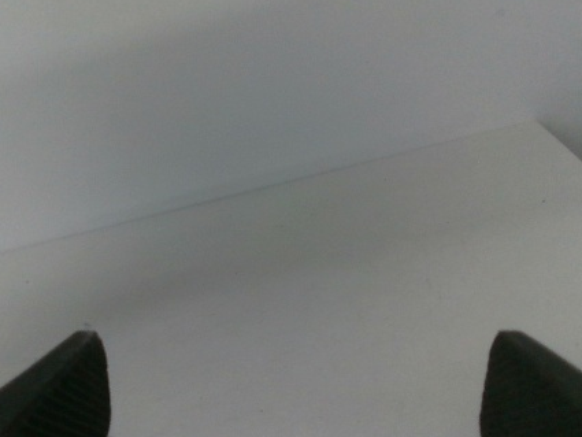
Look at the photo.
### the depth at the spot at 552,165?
56.6 cm

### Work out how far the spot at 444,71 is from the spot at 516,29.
7.5 cm

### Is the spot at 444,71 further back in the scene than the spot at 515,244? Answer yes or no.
yes

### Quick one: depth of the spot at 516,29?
60.5 cm

